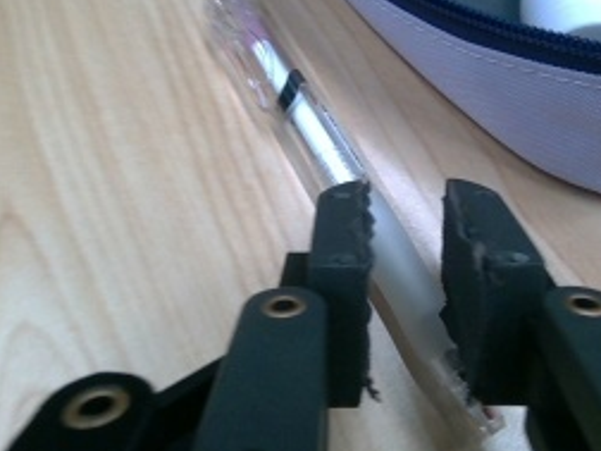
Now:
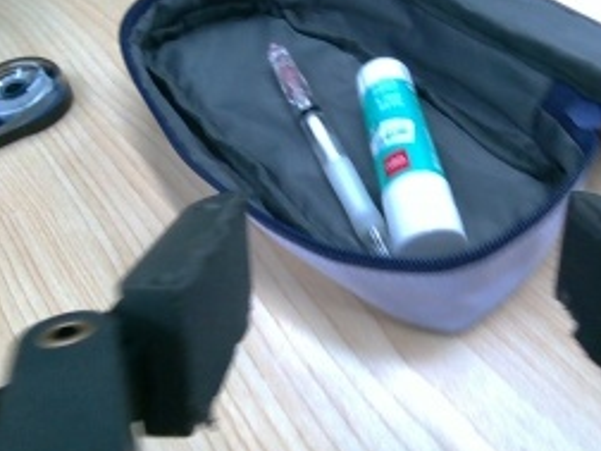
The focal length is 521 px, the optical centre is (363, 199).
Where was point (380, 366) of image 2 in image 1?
hidden
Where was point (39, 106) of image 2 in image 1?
out of view
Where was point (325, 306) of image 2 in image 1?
[422, 132]
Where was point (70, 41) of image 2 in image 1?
out of view
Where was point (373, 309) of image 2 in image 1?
[489, 147]
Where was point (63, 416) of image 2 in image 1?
on the gripper
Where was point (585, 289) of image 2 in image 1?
on the gripper
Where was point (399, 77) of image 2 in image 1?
out of view
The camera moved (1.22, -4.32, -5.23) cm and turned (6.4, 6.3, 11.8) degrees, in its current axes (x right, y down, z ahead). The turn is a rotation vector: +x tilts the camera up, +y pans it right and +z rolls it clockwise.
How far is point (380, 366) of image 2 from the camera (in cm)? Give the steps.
Same point in image 1: hidden, so can't triangulate
Depth ~ 17.7 cm
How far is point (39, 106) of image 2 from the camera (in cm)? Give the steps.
Same point in image 1: out of view, so can't triangulate
Depth ~ 25.7 cm
